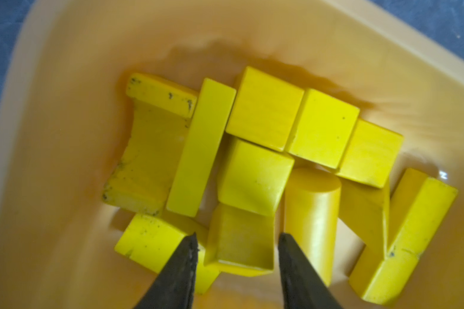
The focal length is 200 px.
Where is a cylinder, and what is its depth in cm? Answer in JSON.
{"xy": [311, 211], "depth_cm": 10.4}
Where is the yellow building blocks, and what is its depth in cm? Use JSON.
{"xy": [264, 109], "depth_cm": 9.1}
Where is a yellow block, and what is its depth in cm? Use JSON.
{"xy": [239, 242], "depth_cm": 9.6}
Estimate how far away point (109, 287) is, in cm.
10.7
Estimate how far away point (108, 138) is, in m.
0.094
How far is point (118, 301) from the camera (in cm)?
10.7
